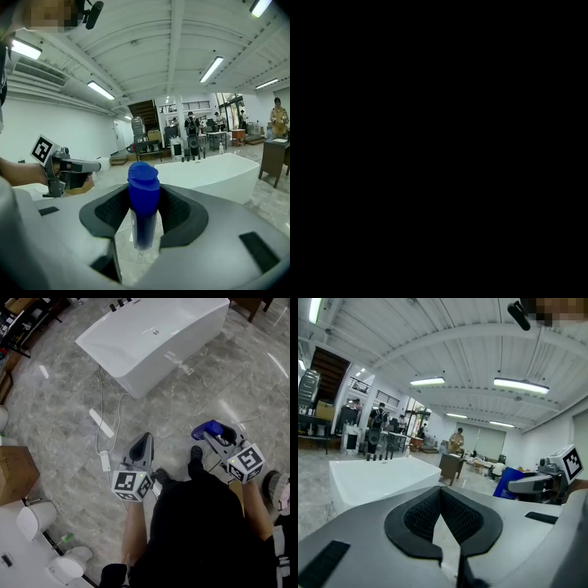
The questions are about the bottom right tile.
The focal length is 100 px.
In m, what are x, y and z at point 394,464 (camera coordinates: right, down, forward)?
(-0.724, 0.326, 1.333)

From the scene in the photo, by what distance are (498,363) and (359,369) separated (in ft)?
19.97

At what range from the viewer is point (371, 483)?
72.7 centimetres

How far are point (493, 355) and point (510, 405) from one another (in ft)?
7.55

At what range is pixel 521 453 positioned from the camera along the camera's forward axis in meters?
4.22

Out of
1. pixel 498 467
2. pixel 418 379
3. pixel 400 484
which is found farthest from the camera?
pixel 498 467

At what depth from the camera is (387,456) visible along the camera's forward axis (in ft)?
4.53

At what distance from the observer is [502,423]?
14.079 feet

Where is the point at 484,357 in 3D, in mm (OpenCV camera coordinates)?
(885, -1749, 1496)

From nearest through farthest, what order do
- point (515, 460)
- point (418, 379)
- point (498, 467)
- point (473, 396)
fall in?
point (418, 379) < point (473, 396) < point (498, 467) < point (515, 460)

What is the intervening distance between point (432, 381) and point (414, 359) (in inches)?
31.28

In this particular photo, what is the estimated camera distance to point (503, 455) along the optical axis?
4593 mm

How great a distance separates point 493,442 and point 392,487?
499.1 cm

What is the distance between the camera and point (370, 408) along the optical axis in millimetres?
2663

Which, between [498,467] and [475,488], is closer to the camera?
[475,488]

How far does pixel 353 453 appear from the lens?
2.13 meters

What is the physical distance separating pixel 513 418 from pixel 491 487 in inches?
125.71

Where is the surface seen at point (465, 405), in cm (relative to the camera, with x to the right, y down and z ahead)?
(104.8, -178.0, 431.9)

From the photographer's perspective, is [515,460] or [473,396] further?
[515,460]

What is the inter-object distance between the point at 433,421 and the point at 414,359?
3328 millimetres

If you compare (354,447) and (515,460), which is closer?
(354,447)

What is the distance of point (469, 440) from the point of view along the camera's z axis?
5024 mm

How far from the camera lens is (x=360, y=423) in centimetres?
253.1
